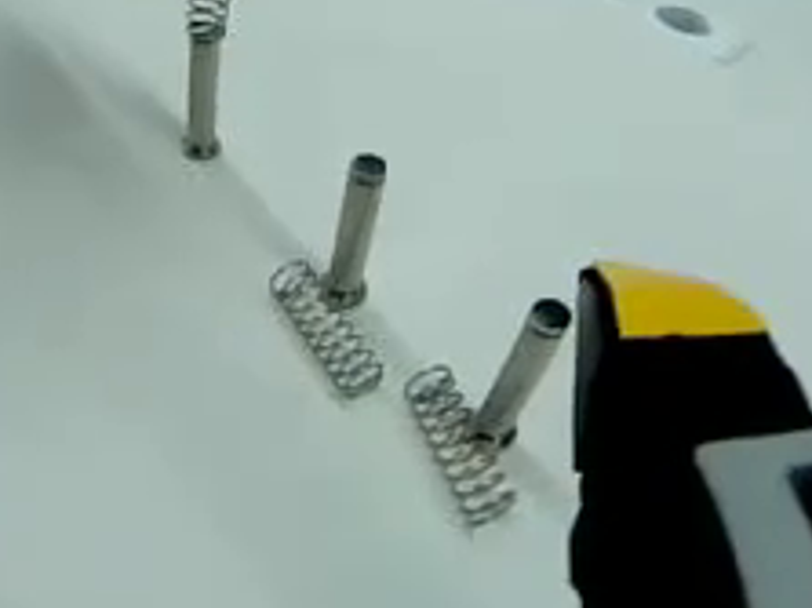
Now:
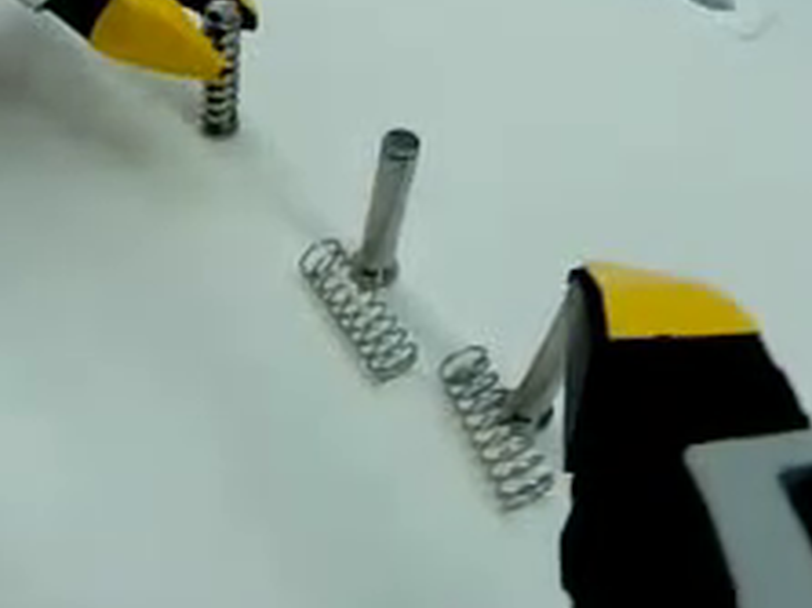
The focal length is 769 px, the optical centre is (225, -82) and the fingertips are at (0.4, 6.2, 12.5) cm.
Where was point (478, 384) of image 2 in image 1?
[443, 402]
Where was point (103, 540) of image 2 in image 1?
[79, 547]
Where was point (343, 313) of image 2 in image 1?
[312, 332]
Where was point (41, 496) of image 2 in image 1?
[20, 504]
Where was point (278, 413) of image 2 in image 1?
[248, 428]
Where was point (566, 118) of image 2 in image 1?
[536, 141]
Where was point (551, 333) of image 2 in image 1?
[514, 353]
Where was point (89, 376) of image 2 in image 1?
[66, 388]
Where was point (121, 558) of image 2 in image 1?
[96, 565]
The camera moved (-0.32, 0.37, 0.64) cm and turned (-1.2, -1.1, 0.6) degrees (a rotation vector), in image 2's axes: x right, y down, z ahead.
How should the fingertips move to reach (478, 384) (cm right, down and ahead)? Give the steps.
Same point in image 1: (443, 402)
Lens distortion: too large to triangulate
Depth ≈ 18.5 cm
Right of the camera ≈ 7.4 cm
Down from the camera ≈ 13.5 cm
From the fingertips = (right, down, depth) - fingertips = (7.4, 13.5, 18.5) - (0.4, 6.2, 12.5) = (7.0, 7.3, 6.0) cm
If I closed now, would that point be between the fingertips? no
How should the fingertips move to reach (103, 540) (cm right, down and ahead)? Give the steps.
Same point in image 1: (79, 547)
Lens distortion: too large to triangulate
Depth ≈ 14.0 cm
Right of the camera ≈ -3.0 cm
Down from the camera ≈ 15.2 cm
From the fingertips = (right, down, depth) - fingertips = (-3.0, 15.2, 14.0) - (0.4, 6.2, 12.5) = (-3.4, 9.0, 1.5) cm
If I closed now, would that point be between the fingertips? no
